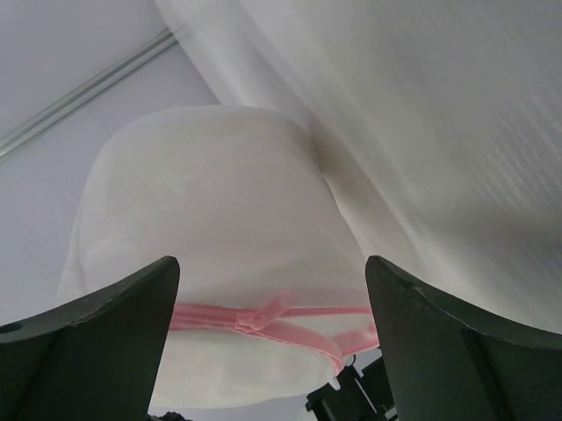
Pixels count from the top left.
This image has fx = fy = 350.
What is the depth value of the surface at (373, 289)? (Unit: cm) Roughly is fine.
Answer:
Looks like 14 cm.
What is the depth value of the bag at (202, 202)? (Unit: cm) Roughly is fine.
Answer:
Looks like 17 cm.
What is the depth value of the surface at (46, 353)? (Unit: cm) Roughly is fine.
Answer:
Looks like 6 cm.
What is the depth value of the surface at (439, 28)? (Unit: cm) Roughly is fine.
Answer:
Looks like 7 cm.
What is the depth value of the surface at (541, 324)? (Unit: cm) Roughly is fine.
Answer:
Looks like 11 cm.
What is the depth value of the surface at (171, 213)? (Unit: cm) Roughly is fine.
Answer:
Looks like 17 cm.
